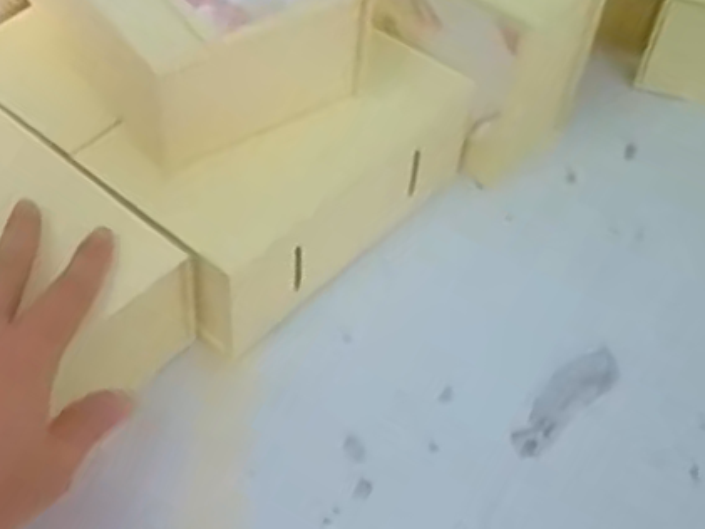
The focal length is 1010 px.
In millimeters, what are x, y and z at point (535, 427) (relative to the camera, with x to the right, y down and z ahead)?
(73, 68, 437)

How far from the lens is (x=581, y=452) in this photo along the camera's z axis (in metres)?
0.432

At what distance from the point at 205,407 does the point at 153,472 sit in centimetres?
3.9

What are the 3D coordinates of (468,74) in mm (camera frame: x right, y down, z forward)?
(51, -87, 484)

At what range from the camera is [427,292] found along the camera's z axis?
475 millimetres

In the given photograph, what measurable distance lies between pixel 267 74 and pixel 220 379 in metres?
0.131

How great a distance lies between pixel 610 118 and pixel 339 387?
22.6 cm

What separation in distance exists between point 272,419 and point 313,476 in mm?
31

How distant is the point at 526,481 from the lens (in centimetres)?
42.2

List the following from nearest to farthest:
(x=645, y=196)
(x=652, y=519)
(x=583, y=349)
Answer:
1. (x=652, y=519)
2. (x=583, y=349)
3. (x=645, y=196)

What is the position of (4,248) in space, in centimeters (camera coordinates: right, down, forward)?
(-13.9, -0.7, 38.9)

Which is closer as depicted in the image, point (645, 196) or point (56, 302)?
point (56, 302)

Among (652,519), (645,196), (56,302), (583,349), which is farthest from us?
(645,196)

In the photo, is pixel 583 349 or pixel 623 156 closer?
pixel 583 349

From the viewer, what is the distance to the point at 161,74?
1.270ft

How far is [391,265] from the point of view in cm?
48.2

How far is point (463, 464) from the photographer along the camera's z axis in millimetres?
423

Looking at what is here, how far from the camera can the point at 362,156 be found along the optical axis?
17.71 inches

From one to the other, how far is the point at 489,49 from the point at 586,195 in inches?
3.99

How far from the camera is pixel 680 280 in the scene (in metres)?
0.495

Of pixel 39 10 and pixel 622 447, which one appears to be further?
pixel 39 10

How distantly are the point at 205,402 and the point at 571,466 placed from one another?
0.493 ft

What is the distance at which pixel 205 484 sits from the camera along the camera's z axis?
0.402 meters
